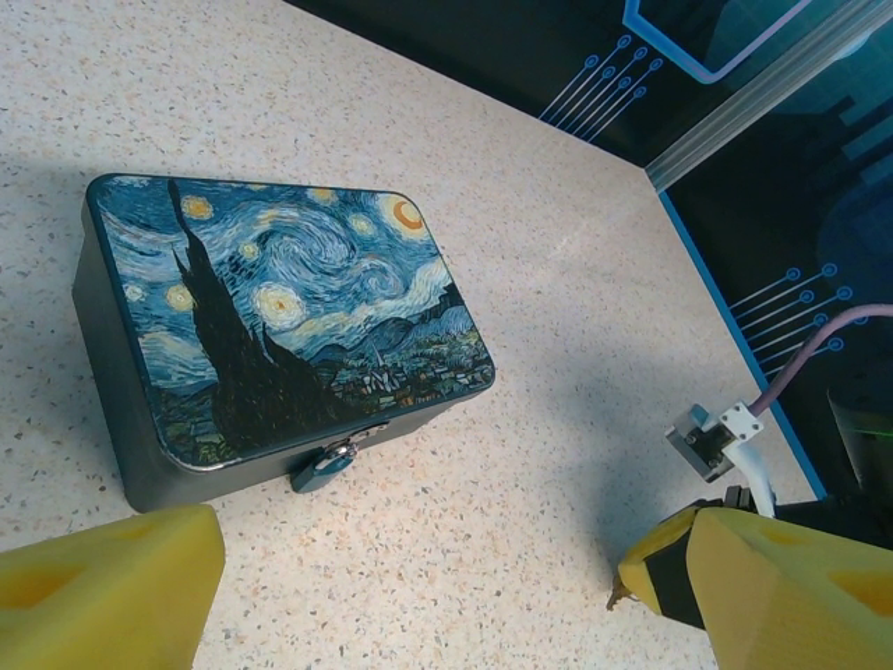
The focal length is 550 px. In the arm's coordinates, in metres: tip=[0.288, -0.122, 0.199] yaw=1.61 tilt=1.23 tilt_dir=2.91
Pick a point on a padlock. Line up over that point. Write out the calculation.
Padlock: at (329, 464)
Where the gripper would land: (171, 653)
Error right in the image ≈ 0.041 m
Error up in the image ≈ 0.082 m
Image right, in the arm's axes = (cos(yaw), sin(yaw)) = (cos(1.61), sin(1.61)) = (-0.039, 0.999)
Image up, in the arm's axes = (-sin(yaw), cos(yaw)) = (-0.999, -0.039)
Move = error right * image right + error up * image up = 0.041 * (-0.039, 0.999) + 0.082 * (-0.999, -0.039) = (-0.084, 0.038) m
New position = tip + move = (0.288, -0.122) + (-0.084, 0.038) = (0.204, -0.084) m
Length of the move = sqrt((-0.084)^2 + 0.038^2) = 0.092 m
Lined up before the move (within 0.02 m)? 0.092 >= 0.02, so no
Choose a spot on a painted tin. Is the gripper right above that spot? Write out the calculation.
Painted tin: at (279, 321)
Where the gripper would land: (171, 653)
Error right in the image ≈ -0.010 m (measured in the arm's xy plane; from this camera angle, the point appears right of the landing spot)
Error up in the image ≈ 0.115 m
Image right, in the arm's axes = (cos(yaw), sin(yaw)) = (cos(1.61), sin(1.61)) = (-0.039, 0.999)
Image up, in the arm's axes = (-sin(yaw), cos(yaw)) = (-0.999, -0.039)
Move = error right * image right + error up * image up = -0.010 * (-0.039, 0.999) + 0.115 * (-0.999, -0.039) = (-0.114, -0.014) m
New position = tip + move = (0.288, -0.122) + (-0.114, -0.014) = (0.174, -0.136) m
Length of the move = sqrt((-0.114)^2 + (-0.014)^2) = 0.115 m
Lined up (within 0.02 m)? 0.115 >= 0.02, so no
